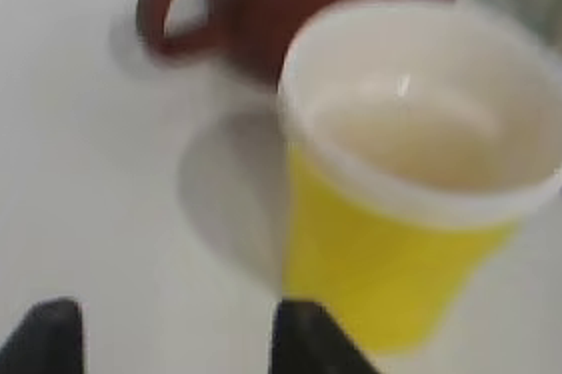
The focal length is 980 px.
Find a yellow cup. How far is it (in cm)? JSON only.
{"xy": [387, 241], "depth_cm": 23.3}
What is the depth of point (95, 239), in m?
0.30
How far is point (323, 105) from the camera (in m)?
0.26
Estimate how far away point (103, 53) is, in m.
0.36
